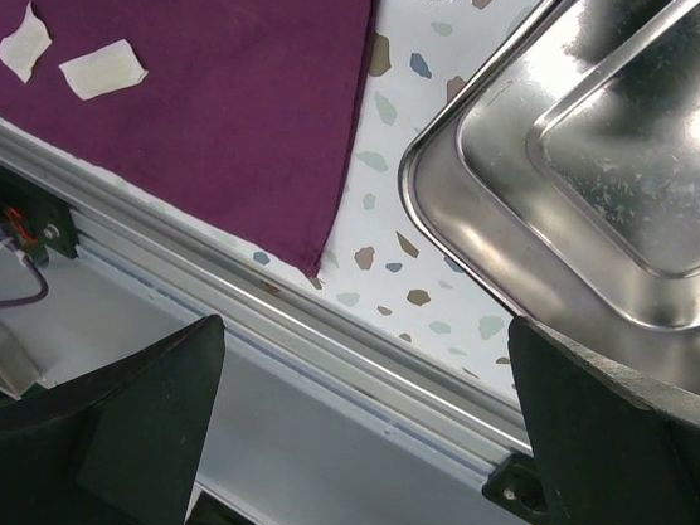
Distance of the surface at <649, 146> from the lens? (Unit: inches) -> ~7.0 inches
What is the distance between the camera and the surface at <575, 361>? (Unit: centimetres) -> ~10.1 centimetres
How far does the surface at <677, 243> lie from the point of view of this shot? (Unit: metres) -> ~0.196 metres
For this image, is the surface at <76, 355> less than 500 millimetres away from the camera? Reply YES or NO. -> NO
